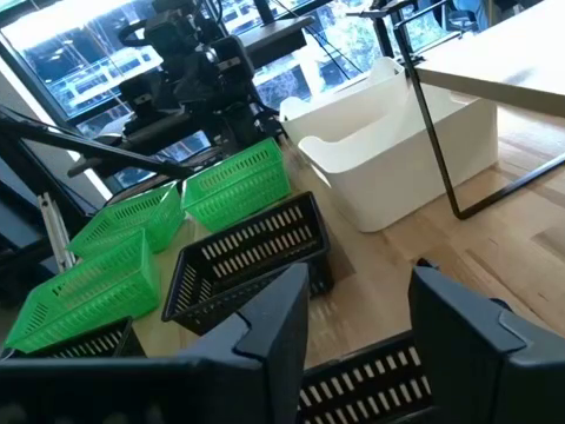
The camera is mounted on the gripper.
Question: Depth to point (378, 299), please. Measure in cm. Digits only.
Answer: 31.3

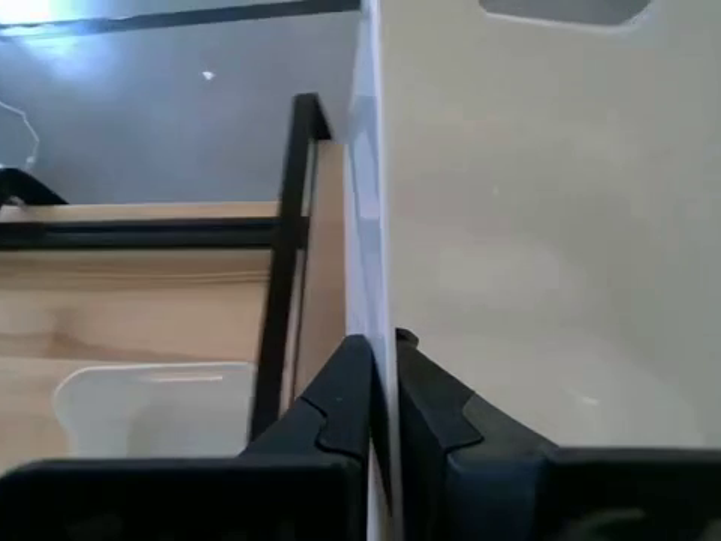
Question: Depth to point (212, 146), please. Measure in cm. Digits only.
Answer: 158.3

